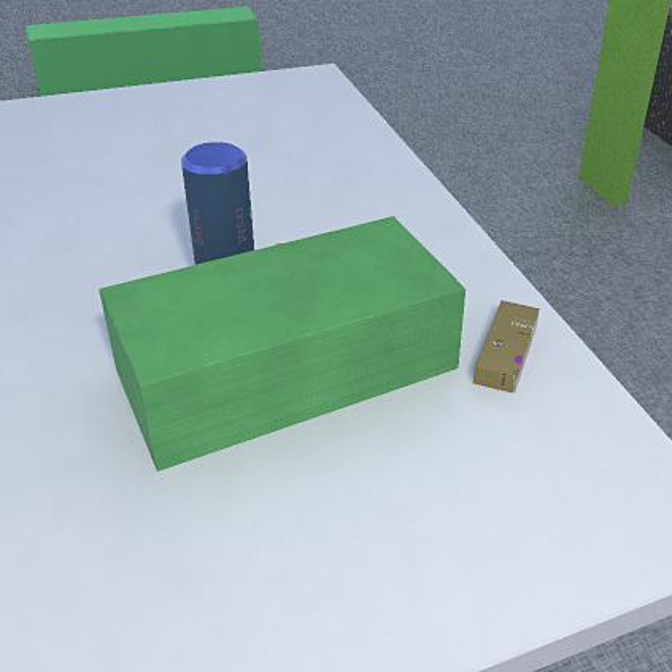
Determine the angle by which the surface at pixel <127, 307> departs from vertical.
approx. 90°
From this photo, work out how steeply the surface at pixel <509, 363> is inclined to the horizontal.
approx. 0°
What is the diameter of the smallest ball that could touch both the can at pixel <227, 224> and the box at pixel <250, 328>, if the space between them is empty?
approx. 5 cm
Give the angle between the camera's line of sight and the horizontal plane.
approx. 39°
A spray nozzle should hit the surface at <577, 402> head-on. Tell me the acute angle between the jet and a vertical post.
approx. 0°
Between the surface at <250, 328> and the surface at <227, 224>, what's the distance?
approx. 14 cm
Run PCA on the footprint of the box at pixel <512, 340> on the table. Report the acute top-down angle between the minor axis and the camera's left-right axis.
approx. 23°
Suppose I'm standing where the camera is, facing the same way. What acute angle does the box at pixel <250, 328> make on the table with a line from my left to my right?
approx. 25°
